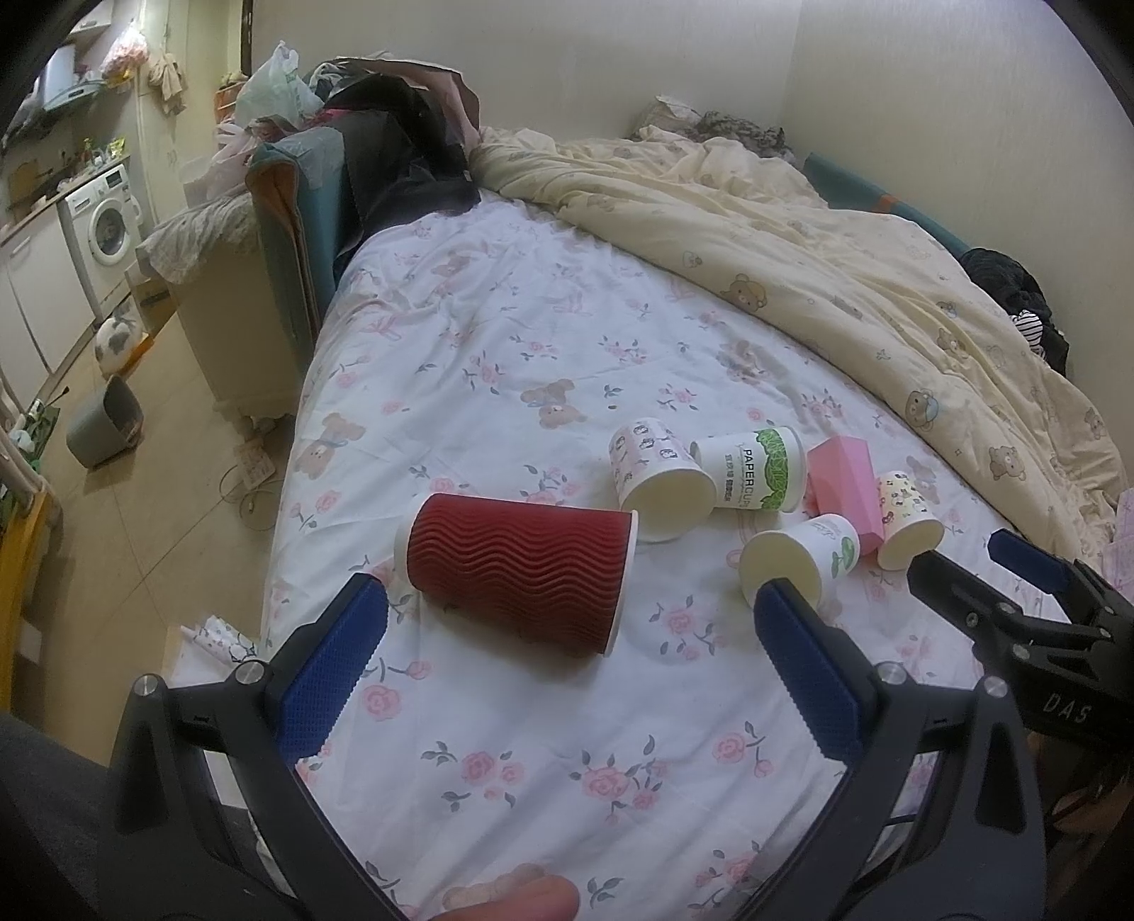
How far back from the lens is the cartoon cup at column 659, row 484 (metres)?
0.278 m.
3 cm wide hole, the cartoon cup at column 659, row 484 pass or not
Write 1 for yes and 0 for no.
0
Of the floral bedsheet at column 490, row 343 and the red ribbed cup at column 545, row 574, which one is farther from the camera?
The floral bedsheet.
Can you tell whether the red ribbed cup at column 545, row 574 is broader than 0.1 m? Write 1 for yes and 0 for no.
0
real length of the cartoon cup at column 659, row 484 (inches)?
3.6 in.
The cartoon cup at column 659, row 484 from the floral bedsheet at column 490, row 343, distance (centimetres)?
24.7 cm.
